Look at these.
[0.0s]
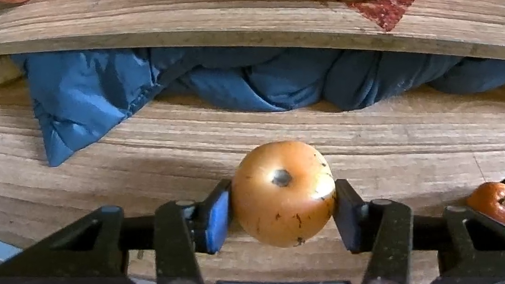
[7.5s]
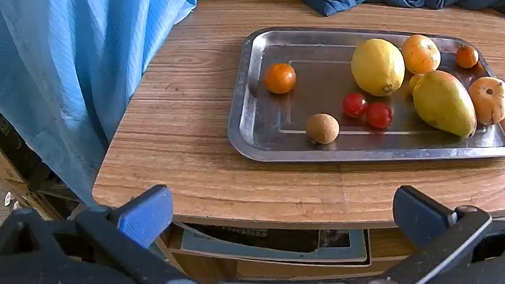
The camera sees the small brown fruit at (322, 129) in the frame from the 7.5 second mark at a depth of 29.8 cm.
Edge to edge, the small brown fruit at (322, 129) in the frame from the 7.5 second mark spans 2.9 cm.
